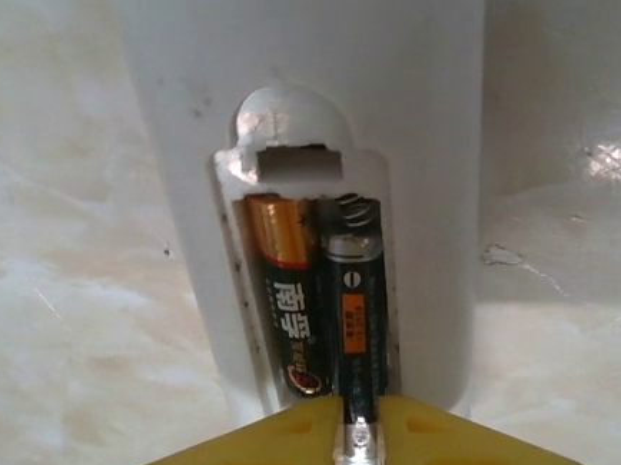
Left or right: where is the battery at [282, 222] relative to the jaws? Left
